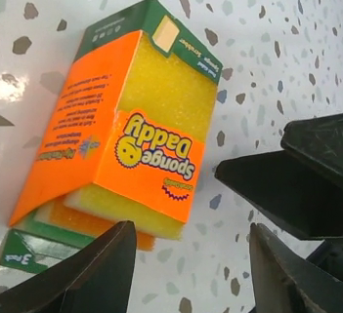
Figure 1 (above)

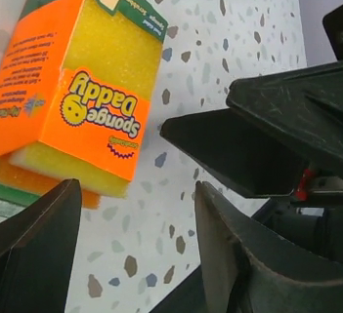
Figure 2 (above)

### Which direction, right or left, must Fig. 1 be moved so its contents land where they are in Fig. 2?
Left.

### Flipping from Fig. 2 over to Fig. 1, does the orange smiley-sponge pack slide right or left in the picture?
Right.

